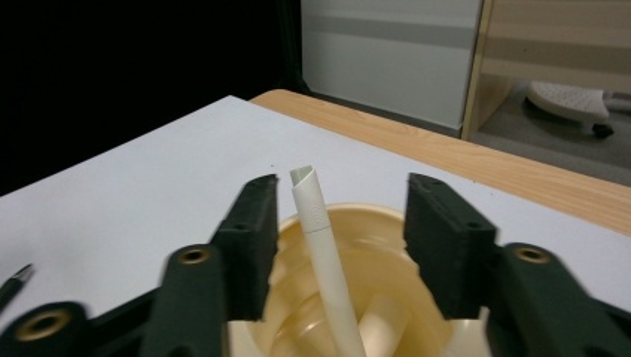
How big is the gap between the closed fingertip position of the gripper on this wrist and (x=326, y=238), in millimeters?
31

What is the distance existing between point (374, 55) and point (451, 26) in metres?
0.36

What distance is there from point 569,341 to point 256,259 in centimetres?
5.7

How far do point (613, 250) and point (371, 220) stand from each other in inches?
8.06

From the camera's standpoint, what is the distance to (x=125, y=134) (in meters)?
0.92

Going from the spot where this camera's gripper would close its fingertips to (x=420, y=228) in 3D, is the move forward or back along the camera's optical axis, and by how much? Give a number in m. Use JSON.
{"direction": "back", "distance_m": 0.023}

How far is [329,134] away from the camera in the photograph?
40.7 centimetres

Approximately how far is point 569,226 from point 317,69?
162.9cm

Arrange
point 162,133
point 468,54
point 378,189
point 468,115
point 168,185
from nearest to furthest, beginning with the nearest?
1. point 378,189
2. point 168,185
3. point 162,133
4. point 468,54
5. point 468,115

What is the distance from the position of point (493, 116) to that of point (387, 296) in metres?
1.70

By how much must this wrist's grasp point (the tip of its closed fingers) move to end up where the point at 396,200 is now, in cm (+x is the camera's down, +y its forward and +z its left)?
(1.1, 18.4, -6.7)

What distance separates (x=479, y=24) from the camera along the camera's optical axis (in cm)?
115.9

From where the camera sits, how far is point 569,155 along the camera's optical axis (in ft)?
4.24

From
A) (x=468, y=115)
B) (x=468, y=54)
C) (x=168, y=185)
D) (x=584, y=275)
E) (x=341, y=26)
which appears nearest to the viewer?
(x=584, y=275)

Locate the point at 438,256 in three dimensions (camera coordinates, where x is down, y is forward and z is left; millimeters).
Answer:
(19, 80, -31)

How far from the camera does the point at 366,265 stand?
166mm

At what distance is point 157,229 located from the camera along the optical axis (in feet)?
0.99

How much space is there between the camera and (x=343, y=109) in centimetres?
50.2

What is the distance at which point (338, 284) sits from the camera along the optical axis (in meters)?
0.14

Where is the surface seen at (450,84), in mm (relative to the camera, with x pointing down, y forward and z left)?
(-396, 1336, -565)

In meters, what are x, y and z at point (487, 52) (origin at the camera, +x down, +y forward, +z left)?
(-0.473, 1.199, -0.647)

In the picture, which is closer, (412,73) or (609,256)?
(609,256)

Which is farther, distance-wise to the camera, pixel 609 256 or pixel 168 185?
pixel 168 185

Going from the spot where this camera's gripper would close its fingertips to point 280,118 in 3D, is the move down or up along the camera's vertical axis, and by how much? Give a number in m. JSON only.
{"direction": "up", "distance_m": 0.095}

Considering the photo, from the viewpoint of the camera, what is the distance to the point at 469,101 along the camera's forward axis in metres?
1.33

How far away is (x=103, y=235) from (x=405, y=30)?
1370 mm

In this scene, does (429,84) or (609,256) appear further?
(429,84)
